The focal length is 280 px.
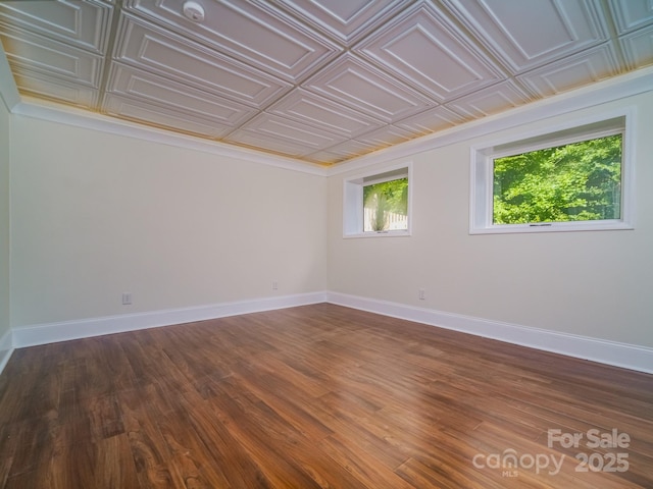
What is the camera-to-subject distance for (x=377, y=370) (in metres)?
2.24

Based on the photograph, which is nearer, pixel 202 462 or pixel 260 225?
pixel 202 462

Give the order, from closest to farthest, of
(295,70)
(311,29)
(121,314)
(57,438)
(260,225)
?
1. (57,438)
2. (311,29)
3. (295,70)
4. (121,314)
5. (260,225)

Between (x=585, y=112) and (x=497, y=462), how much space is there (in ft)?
9.63

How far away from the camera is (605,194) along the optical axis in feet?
8.39

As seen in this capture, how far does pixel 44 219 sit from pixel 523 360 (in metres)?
4.76

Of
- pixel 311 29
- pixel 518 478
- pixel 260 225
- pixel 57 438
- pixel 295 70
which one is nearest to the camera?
pixel 518 478

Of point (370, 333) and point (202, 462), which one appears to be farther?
point (370, 333)

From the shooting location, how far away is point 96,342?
285 cm

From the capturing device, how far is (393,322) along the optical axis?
3697 mm

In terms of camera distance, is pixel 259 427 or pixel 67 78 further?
pixel 67 78

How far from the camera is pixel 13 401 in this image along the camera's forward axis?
5.81ft

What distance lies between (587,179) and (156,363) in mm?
4261

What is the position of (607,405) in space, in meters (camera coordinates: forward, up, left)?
(1.74, -1.01, -1.75)

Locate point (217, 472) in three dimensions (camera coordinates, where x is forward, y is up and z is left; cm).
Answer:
(122, -100, 47)

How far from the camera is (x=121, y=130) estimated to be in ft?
10.5

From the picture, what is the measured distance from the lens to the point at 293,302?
4.69 metres

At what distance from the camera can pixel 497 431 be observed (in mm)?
1497

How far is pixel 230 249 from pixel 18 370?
230cm

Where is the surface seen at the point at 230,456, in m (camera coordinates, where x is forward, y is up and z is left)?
(1.31, -1.00, 0.45)

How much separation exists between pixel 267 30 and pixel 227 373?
2477mm

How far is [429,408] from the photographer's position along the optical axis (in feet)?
5.61

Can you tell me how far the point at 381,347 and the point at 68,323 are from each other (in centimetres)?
324
